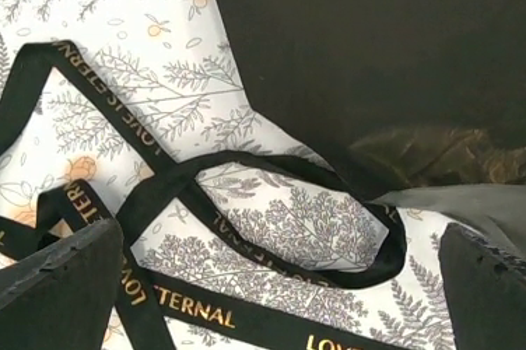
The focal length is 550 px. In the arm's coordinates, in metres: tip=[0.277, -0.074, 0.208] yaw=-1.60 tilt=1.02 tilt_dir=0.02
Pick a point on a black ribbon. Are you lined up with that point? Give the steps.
Black ribbon: pixel (150, 296)
Going straight down, the gripper lands at: (305, 241)
Error right in the picture ≈ -0.097 m
Error up in the picture ≈ -0.035 m
Picture right, in the arm's axes = (cos(yaw), sin(yaw)) = (cos(-1.60), sin(-1.60)) = (-0.029, -1.000)
Picture up, in the arm's axes = (-sin(yaw), cos(yaw)) = (1.000, -0.029)
Move = error right × picture right + error up × picture up = -0.097 × (-0.029, -1.000) + (-0.035) × (1.000, -0.029) = (-0.032, 0.098) m
Goal = tip + move = (0.277, -0.074) + (-0.032, 0.098) = (0.245, 0.024) m
Distance to move = √((-0.032)² + 0.098²) = 0.103 m
Lined up (within 0.02 m)? 0.103 ≥ 0.02, so no
